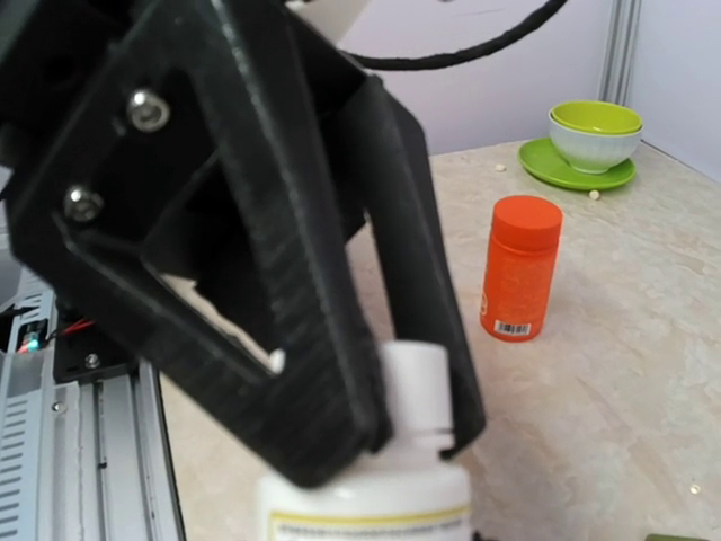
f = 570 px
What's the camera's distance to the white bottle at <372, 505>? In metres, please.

About 0.070 m.

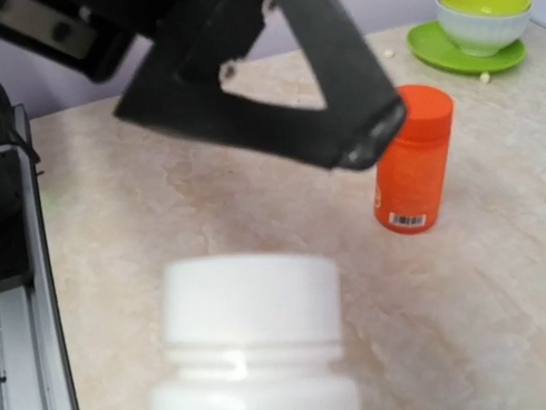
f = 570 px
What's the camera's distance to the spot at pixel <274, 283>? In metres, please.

About 0.078 m.

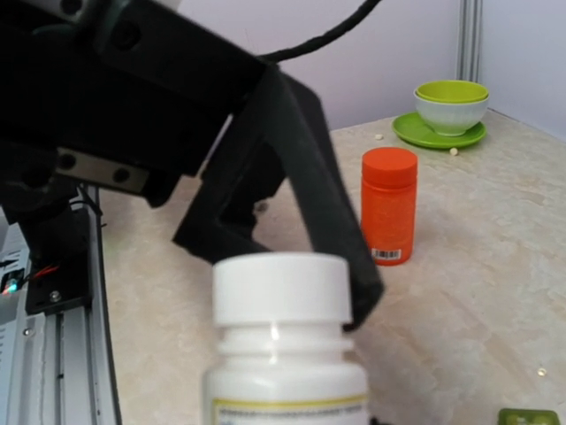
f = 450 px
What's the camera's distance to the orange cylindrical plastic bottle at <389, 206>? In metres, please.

About 0.404 m.

